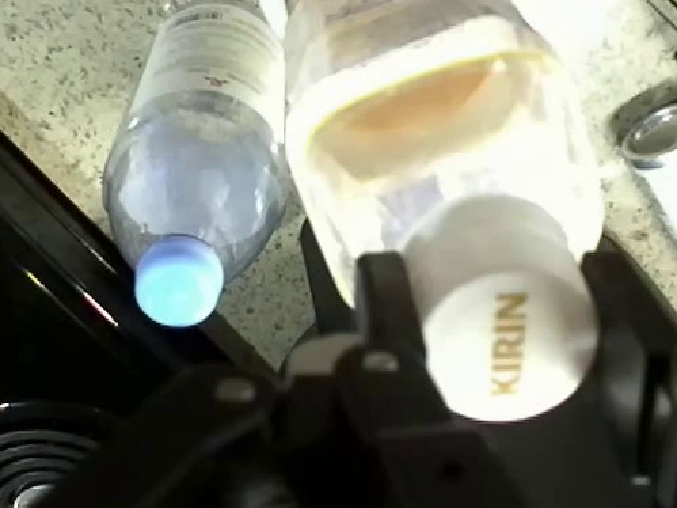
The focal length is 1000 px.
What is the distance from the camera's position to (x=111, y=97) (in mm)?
593

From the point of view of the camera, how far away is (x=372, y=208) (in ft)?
0.610

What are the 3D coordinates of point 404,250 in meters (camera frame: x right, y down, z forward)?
(0.012, -0.001, 0.176)

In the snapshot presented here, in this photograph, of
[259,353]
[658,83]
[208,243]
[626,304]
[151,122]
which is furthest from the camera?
[259,353]

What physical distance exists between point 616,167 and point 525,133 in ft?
1.548

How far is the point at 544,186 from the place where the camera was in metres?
0.182

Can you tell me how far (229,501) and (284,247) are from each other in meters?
0.540

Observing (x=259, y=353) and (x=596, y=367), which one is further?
(x=259, y=353)

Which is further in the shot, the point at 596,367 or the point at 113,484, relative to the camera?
the point at 596,367

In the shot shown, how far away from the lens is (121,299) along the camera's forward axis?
0.619m

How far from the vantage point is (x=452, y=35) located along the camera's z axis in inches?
7.98

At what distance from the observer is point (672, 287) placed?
68.5 cm

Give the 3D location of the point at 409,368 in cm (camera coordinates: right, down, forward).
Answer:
(0.9, 1.5, 12.8)

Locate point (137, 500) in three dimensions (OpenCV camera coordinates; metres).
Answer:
(-0.020, 0.025, 0.100)

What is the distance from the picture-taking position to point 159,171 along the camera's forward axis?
1.320 ft

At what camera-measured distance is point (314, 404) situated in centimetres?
12.7

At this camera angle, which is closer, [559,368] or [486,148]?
[559,368]

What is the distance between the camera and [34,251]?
0.588 meters

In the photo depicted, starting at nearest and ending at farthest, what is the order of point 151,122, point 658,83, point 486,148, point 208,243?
point 486,148 → point 208,243 → point 151,122 → point 658,83

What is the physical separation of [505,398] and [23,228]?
47.0cm

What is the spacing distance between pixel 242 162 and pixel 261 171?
11 millimetres

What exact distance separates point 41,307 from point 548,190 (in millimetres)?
483

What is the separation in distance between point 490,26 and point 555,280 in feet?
0.227
